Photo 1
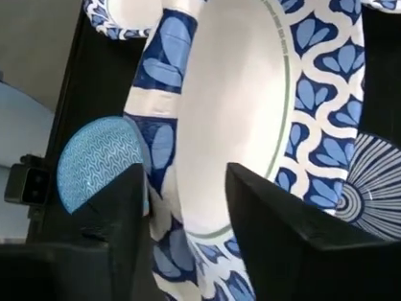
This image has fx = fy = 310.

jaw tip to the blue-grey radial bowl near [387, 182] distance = 27.2 cm.
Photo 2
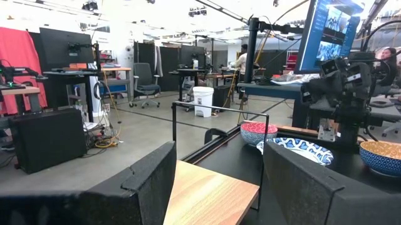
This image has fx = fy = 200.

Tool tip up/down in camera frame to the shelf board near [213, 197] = Down.
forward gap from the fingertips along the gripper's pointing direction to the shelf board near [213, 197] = 18.3 cm.
